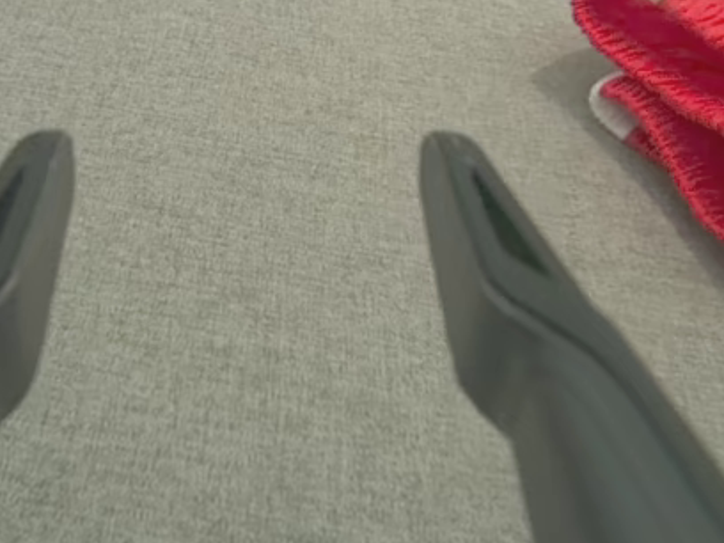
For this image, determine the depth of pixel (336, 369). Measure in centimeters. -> In camera coordinates, pixel (336, 369) has a depth of 20.3 centimeters.
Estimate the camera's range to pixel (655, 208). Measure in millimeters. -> Pixel (655, 208) is at a depth of 261 millimeters.
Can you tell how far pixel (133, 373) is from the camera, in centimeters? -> Pixel (133, 373) lies at roughly 19.0 centimeters from the camera.
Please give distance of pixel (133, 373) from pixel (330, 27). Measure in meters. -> The vector from pixel (133, 373) to pixel (330, 27) has a length of 0.144 meters.
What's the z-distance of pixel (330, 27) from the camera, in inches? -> The estimated depth of pixel (330, 27) from the camera is 11.1 inches.
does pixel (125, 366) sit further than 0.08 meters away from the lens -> yep
